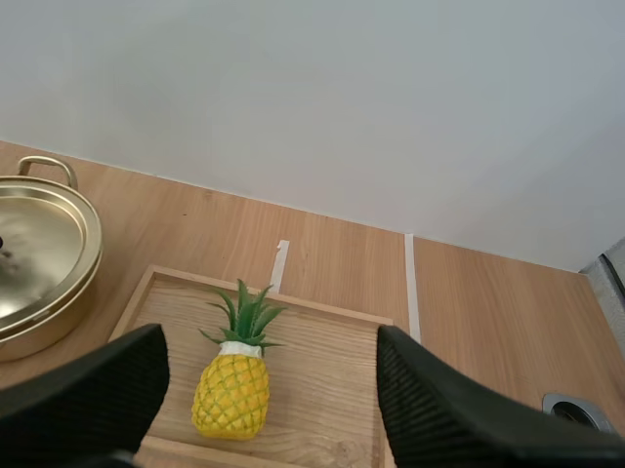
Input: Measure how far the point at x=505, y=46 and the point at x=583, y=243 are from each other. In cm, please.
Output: It comes to 31.0 centimeters.
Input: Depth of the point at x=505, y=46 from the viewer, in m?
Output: Roughly 0.326 meters from the viewpoint.
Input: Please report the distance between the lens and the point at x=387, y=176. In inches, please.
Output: That's 17.8 inches.
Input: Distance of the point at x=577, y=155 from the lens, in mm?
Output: 401 millimeters, roughly.
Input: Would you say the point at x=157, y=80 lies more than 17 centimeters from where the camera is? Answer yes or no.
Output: Yes.
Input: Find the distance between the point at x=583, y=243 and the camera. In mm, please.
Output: The camera is 497 millimeters from the point at x=583, y=243.
